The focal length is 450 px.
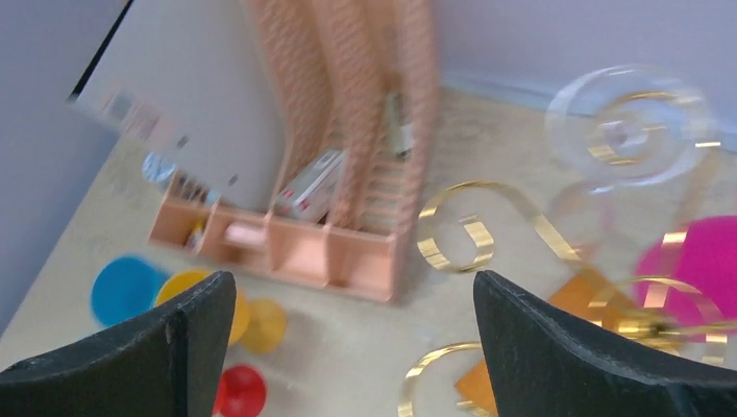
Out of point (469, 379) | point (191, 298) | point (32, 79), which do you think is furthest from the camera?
point (32, 79)

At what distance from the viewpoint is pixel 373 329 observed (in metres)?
0.571

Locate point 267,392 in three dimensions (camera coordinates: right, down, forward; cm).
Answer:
(-13.1, 23.8, 57.1)

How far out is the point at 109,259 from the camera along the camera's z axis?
699 mm

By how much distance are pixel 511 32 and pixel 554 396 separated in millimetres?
548

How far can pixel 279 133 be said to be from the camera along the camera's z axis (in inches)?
23.87

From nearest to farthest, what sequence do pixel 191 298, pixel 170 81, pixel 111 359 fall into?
pixel 111 359, pixel 191 298, pixel 170 81

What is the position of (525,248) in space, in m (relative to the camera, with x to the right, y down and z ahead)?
(0.197, 0.051, 0.569)

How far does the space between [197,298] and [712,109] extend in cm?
65.8

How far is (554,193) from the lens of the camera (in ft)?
1.925

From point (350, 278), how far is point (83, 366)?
0.533 metres

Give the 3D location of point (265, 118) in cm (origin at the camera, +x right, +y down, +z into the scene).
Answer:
(-13.2, -11.5, 58.1)

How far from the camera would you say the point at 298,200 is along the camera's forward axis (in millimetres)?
559

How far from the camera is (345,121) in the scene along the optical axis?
1.833 ft

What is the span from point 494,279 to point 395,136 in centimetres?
51.6

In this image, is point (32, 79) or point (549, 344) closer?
point (549, 344)

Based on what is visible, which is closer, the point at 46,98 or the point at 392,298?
the point at 392,298

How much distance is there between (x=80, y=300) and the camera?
0.683 meters

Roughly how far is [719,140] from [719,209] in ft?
0.305

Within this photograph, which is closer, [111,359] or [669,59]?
[111,359]

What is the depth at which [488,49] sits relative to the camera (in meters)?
0.603

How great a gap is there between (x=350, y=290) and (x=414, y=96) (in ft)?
0.834

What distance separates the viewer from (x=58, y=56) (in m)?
0.685
